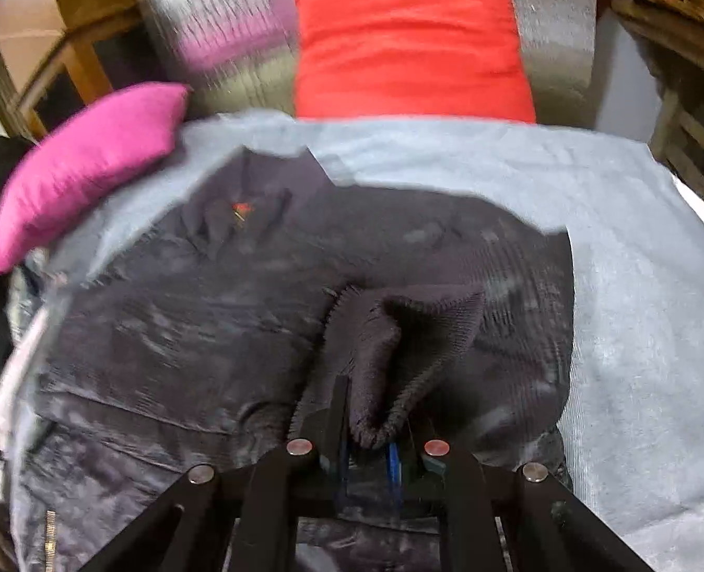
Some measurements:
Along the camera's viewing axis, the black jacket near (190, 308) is 25.0 centimeters out.
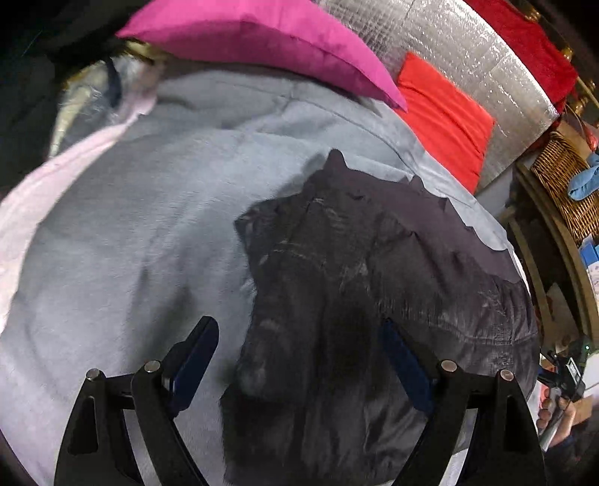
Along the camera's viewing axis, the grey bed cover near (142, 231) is 14.6 centimeters out.
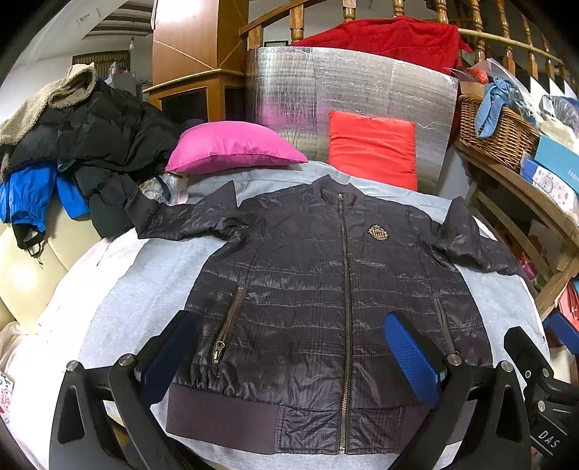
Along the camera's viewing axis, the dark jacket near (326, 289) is 34.9 centimeters out.
